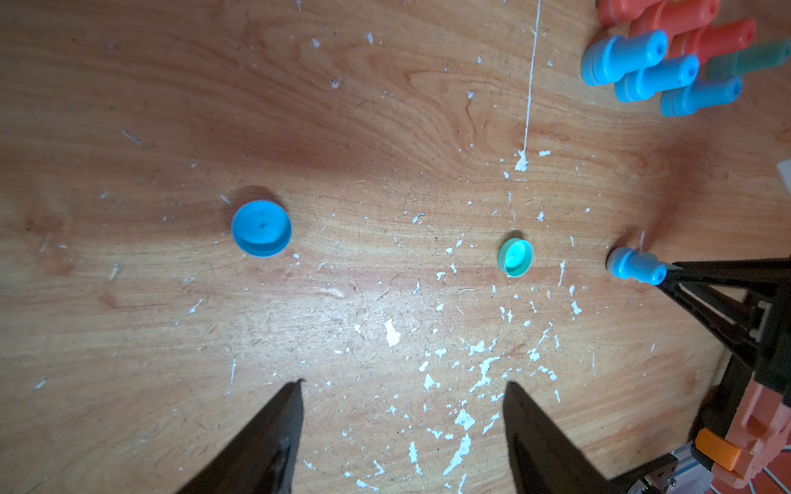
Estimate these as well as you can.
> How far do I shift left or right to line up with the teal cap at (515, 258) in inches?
Estimate: 3.4 inches right.
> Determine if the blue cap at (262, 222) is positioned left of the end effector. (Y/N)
Y
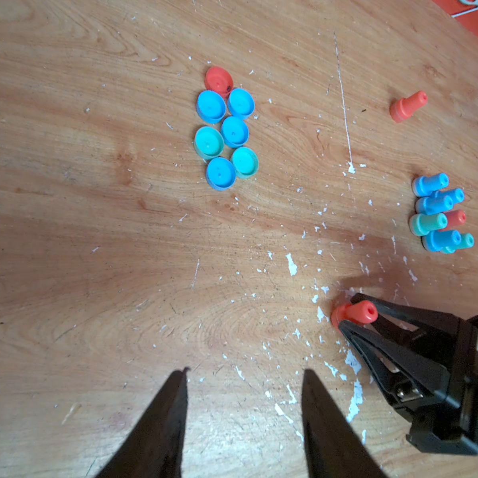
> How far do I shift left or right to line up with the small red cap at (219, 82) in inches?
Estimate: 0.8 inches left.
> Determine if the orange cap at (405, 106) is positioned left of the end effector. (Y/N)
N
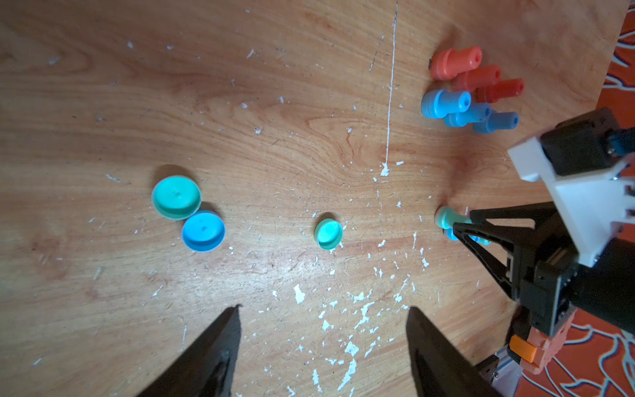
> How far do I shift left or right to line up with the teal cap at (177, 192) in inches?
Estimate: 3.7 inches left.
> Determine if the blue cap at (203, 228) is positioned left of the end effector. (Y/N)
Y
